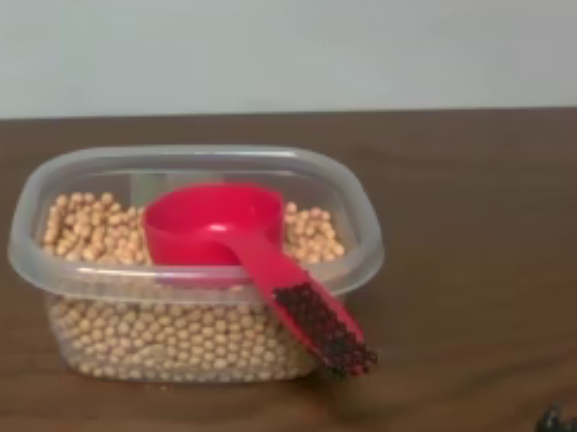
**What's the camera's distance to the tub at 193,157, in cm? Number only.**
39.1

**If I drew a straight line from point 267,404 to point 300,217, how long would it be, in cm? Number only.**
9.7

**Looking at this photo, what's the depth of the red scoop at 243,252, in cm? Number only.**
31.0

